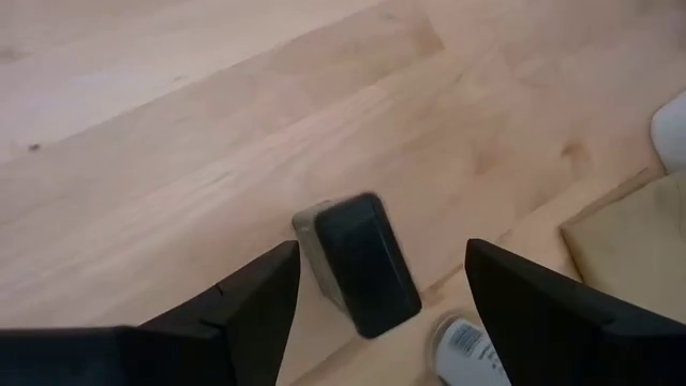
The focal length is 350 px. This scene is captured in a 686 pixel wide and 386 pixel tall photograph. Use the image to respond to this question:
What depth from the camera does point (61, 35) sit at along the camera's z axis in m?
0.19

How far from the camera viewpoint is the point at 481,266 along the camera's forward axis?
92 millimetres

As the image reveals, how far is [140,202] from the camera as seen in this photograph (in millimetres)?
196

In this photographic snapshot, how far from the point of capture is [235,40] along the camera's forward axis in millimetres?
213

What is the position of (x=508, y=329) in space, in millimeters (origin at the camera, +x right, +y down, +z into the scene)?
(38, 31, 81)

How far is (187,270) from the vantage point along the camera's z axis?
0.20 meters

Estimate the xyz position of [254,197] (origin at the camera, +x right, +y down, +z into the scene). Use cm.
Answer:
(-5.6, 0.1, 21.3)

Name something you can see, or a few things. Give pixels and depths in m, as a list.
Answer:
- dark rectangular block (359, 263): 0.144 m

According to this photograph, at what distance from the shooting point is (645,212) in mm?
271

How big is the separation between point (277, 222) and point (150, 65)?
4.61 inches

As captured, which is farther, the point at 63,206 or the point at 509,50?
the point at 509,50

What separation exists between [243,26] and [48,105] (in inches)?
4.58

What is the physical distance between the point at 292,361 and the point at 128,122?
17.2 cm

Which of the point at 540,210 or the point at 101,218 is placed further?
the point at 540,210

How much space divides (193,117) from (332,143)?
0.09 m

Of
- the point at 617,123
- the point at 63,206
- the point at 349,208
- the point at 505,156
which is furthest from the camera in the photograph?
the point at 617,123

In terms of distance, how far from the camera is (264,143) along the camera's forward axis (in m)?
0.21

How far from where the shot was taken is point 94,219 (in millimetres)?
190
